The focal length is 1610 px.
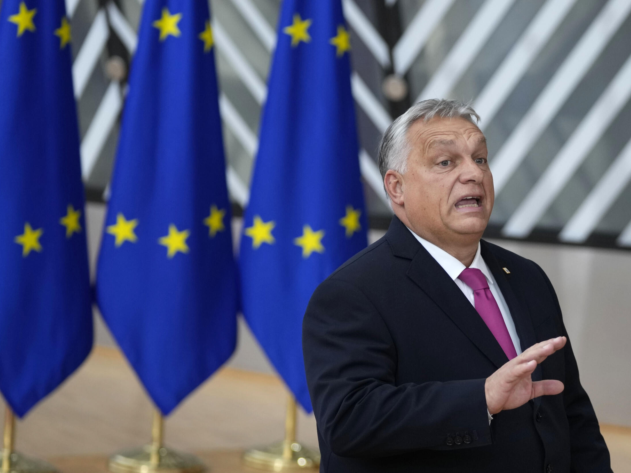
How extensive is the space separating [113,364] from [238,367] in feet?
3.34

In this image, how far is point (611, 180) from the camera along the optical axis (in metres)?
11.0

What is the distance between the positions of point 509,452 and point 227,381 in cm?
952

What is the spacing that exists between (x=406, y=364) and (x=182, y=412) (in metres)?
7.52

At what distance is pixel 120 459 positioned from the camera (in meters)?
7.91

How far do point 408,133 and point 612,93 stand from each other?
25.1ft

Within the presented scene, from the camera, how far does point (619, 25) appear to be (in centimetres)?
1073

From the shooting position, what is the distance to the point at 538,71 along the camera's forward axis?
11.2 m

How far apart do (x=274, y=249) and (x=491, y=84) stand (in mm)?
4089

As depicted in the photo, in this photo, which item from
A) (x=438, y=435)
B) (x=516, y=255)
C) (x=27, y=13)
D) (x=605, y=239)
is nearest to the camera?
(x=438, y=435)

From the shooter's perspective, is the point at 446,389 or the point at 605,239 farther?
the point at 605,239

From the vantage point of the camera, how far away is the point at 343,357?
2.97 metres

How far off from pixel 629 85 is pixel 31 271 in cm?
504

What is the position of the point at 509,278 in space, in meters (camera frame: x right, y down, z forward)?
(0.43, 0.09, 3.60)

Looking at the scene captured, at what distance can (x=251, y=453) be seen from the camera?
8494mm

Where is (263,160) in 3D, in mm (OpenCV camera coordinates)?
(-258, -381, 8024)

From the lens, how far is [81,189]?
761 centimetres

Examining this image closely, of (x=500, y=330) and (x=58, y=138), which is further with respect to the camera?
(x=58, y=138)

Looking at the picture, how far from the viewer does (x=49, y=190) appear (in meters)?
7.30

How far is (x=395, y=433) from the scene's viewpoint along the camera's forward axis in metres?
2.83

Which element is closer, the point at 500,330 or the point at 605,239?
the point at 500,330

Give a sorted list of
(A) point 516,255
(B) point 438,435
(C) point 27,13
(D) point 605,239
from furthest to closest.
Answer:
(D) point 605,239 > (C) point 27,13 > (A) point 516,255 > (B) point 438,435

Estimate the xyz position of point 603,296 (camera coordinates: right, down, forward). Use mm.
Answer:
(1926, 398, 10735)
